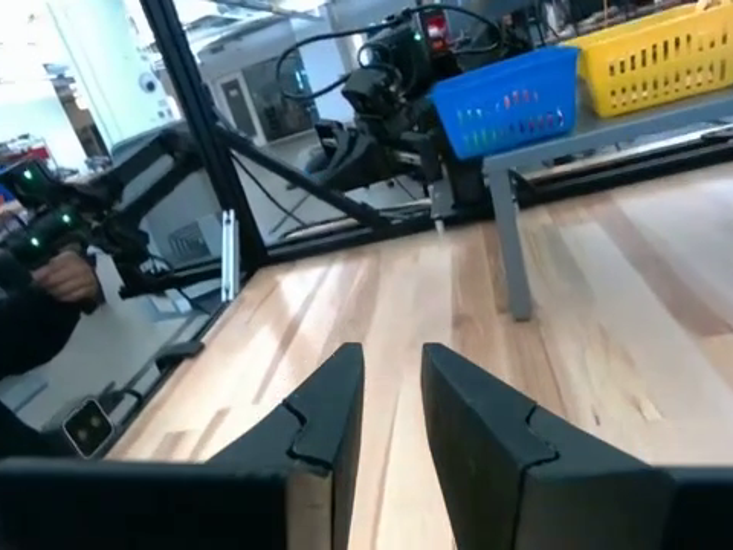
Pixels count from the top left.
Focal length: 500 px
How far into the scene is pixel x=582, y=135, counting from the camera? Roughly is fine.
15 in from the camera.
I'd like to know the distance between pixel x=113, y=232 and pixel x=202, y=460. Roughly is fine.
Around 23 in.
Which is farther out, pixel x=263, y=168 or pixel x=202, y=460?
The more distant is pixel x=263, y=168.
